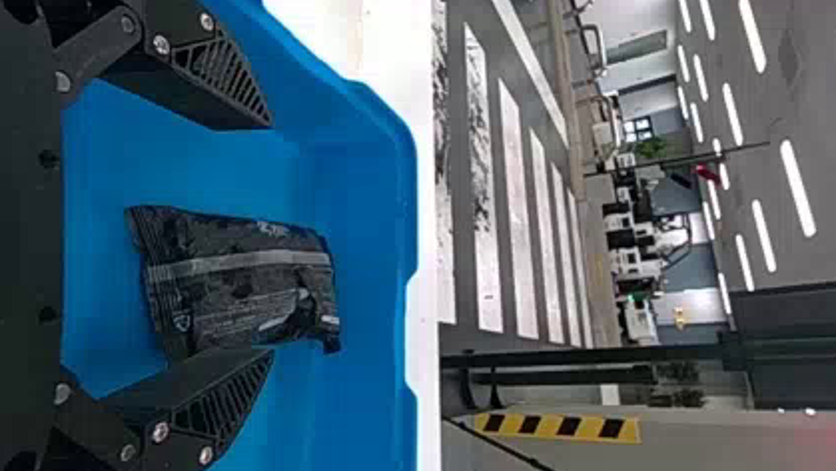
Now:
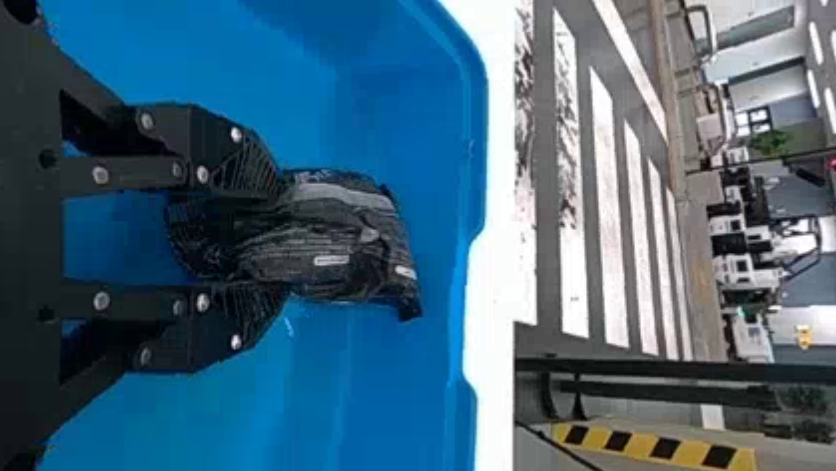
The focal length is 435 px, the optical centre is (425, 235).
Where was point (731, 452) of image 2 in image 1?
[620, 423]
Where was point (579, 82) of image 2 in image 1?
[489, 94]
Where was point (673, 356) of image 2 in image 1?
[576, 343]
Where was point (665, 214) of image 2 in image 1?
[567, 214]
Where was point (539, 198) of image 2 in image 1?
[455, 204]
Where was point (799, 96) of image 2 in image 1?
[672, 108]
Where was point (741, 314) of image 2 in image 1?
[631, 301]
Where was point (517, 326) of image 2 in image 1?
[440, 326]
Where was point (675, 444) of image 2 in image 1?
[576, 421]
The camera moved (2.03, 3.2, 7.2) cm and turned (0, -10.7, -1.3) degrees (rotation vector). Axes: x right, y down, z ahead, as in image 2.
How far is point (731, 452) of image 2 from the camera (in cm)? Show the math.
Same point in image 1: (620, 423)
Lens distortion: small
With the camera's turn undone = (620, 423) rotated by (0, 10.7, 1.3) degrees = (723, 450)
Shift in x = 723 - 731 = -8 px, too small to triangulate
Depth ≈ 171.1 cm
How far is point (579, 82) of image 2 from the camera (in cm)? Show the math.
Same point in image 1: (489, 94)
Lens distortion: small
With the camera's turn undone = (489, 94) rotated by (0, 10.7, 1.3) degrees = (579, 90)
Shift in y = 90 - 82 = 8 px, too small to triangulate
Depth ≈ 326.2 cm
